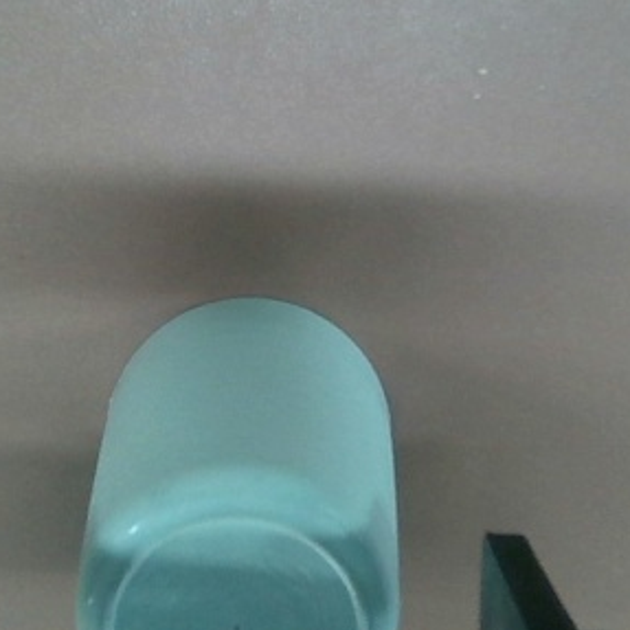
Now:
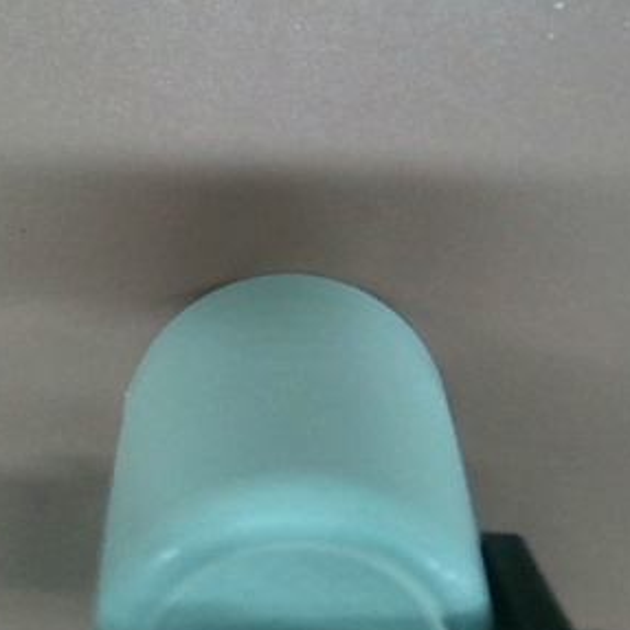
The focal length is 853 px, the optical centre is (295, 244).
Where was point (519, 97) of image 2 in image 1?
[449, 148]
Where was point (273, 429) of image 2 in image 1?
[225, 431]
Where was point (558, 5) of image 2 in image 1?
[483, 71]
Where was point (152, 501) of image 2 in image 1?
[126, 488]
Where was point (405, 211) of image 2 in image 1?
[351, 245]
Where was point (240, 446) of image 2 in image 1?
[197, 445]
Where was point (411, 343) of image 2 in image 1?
[355, 358]
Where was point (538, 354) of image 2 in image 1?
[467, 368]
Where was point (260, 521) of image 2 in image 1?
[209, 503]
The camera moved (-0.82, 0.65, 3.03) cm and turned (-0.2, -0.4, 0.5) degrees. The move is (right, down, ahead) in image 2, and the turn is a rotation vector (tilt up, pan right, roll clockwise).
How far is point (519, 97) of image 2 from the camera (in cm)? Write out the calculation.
In image 1: (449, 148)
Lens distortion: small
With the camera's turn undone = (449, 148) rotated by (0.2, 0.4, -0.5) degrees = (454, 143)
Shift in x = 454 − 519 = -65 px
Pixels from centre = 454 − 295 = 159 px
Depth = (focal length × move right − pixels from centre × move ahead) ÷ shift = (853 × (-0.82) − 159 × 3.03) ÷ (-65) = (-699.46 − 481.77) ÷ (-65) = -1181.23 ÷ (-65) = 18.2 cm
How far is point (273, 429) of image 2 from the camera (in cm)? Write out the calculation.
In image 1: (225, 431)
Lens distortion: small
With the camera's turn undone = (225, 431) rotated by (0.2, 0.4, -0.5) degrees = (233, 428)
Shift in x = 233 − 273 = -40 px
Pixels from centre = 233 − 295 = -62 px
Depth = (focal length × move right − pixels from centre × move ahead) ÷ shift = (853 × (-0.82) − (-62) × 3.03) ÷ (-40) = (-699.46 − (-187.86)) ÷ (-40) = -511.6 ÷ (-40) = 12.8 cm
